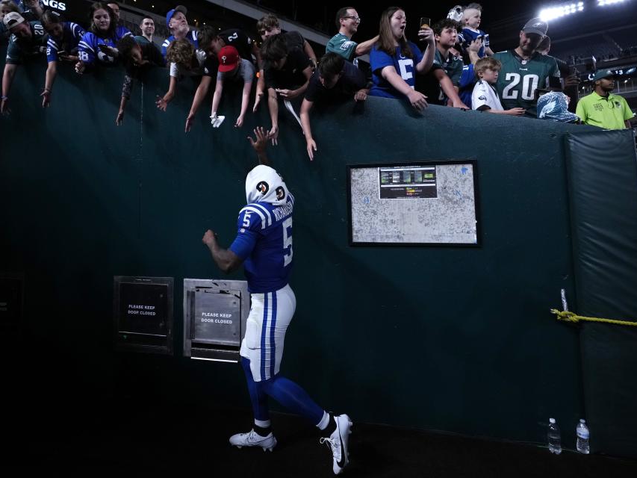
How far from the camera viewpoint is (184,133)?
135 inches

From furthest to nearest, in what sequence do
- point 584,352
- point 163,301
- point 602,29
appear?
1. point 602,29
2. point 163,301
3. point 584,352

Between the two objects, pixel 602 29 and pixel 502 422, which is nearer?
pixel 502 422

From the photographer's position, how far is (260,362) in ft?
8.13

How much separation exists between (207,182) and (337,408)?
7.38 feet

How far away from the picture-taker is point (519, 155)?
9.12 ft

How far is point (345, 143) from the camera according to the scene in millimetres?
3100

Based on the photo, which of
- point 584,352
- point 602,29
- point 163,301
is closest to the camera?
point 584,352

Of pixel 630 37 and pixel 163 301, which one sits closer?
pixel 163 301

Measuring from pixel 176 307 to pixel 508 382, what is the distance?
280cm

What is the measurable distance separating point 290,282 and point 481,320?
1525mm

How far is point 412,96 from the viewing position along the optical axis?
2.89m

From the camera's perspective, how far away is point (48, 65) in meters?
3.58

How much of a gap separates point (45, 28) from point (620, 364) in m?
5.37

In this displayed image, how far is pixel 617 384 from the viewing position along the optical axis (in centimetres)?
255

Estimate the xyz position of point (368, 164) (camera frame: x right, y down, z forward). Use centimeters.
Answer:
(40, -60, 304)

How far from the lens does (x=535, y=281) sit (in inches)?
108

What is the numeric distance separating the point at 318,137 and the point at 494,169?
140 cm

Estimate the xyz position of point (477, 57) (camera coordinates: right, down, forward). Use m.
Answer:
(1.76, -2.01, 4.21)

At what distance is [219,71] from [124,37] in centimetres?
98

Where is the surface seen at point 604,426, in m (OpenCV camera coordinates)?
(1.92, 1.26, 2.57)

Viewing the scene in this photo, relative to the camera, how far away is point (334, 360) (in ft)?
10.2

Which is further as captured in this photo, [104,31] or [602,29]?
[602,29]
